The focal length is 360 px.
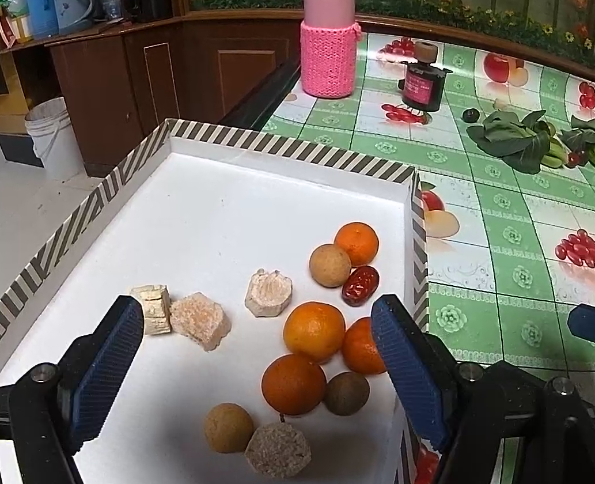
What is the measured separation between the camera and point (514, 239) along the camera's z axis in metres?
0.274

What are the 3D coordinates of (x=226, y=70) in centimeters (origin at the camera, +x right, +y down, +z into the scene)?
(-27.2, -67.7, 127.0)

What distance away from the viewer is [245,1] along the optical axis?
3.585ft

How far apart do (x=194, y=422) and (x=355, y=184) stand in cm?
21.9

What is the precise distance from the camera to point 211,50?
3.989ft

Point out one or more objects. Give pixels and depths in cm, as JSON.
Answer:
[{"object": "dark jar", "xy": [422, 83], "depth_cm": 42.1}, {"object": "red date", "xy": [360, 285], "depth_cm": 21.7}, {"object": "pink-sleeved flask", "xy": [327, 40], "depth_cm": 39.5}]

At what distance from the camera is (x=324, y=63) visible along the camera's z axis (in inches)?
16.47

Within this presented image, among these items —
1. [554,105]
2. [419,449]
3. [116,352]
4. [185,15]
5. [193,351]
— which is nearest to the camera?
[116,352]

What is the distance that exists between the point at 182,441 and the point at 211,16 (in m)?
1.351

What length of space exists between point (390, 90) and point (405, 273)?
365mm

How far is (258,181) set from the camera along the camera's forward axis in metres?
0.298

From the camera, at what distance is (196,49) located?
121.5 cm

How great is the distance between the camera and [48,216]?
1.345m

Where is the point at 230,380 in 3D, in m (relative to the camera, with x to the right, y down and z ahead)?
(-0.034, 0.076, 0.180)

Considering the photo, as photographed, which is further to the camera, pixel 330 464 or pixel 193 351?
pixel 193 351

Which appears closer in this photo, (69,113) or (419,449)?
(419,449)

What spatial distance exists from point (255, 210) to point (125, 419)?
17.8 centimetres

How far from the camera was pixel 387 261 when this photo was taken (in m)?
0.251
